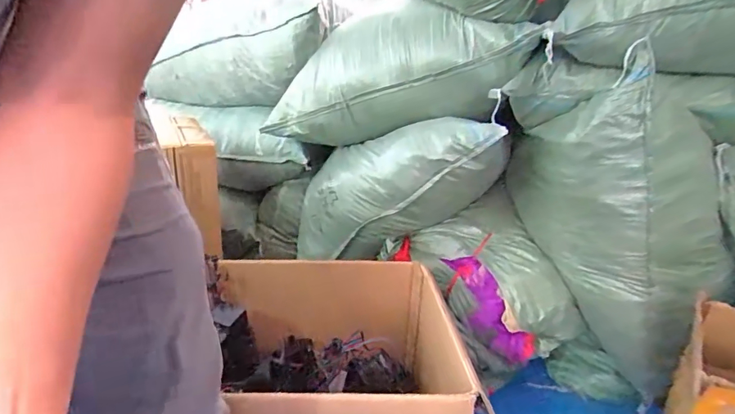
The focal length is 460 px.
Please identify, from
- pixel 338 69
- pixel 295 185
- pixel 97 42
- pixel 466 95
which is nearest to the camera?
pixel 97 42

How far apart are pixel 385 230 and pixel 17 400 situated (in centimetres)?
94.6

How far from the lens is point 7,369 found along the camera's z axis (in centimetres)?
27.9

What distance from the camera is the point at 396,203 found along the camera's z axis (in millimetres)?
1094

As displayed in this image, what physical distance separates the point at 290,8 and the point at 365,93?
36.6cm

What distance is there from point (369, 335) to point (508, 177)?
52.2 cm

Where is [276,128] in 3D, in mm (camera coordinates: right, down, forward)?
(-244, -209, 1239)

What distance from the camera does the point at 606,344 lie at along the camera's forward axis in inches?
38.78

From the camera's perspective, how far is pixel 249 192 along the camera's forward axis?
1551 mm

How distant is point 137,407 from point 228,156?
1.101m

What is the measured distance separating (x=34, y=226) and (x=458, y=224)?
97.8 cm

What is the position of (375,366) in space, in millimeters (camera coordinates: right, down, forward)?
(15, 306, 890)

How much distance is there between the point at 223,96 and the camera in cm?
148.4

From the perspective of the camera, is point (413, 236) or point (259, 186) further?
point (259, 186)

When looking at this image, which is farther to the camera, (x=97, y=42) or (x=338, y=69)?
(x=338, y=69)

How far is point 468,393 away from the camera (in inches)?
24.36

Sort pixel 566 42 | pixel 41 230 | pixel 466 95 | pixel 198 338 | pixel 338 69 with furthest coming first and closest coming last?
pixel 338 69 > pixel 466 95 > pixel 566 42 > pixel 198 338 > pixel 41 230

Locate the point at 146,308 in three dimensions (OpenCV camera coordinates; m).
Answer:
(-0.202, 0.093, 0.422)

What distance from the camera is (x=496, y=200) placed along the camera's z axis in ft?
3.757

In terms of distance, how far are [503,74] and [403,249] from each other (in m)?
0.471

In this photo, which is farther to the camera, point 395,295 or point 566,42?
point 395,295

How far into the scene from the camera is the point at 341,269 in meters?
1.103

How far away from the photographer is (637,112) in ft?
2.609
